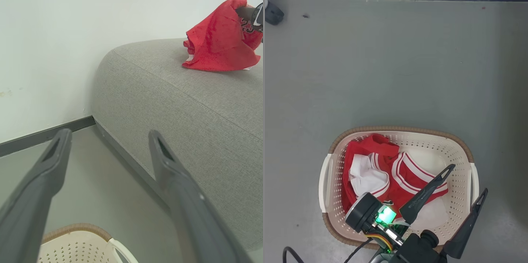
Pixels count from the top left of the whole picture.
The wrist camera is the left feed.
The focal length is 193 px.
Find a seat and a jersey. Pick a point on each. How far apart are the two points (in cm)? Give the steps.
Seat: at (210, 107), depth ≈ 35.4 cm
Jersey: at (219, 37), depth ≈ 38.4 cm
Gap in the image plane ≈ 15.3 cm
Depth gap = 38.4 − 35.4 = 3.0 cm
Straight-line distance = √(gap in the image plane² + depth gap²) = √(15.3² + 3.0²) = 15.6 cm
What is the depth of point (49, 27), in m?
0.468
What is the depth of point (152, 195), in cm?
56.2
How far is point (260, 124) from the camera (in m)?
0.313
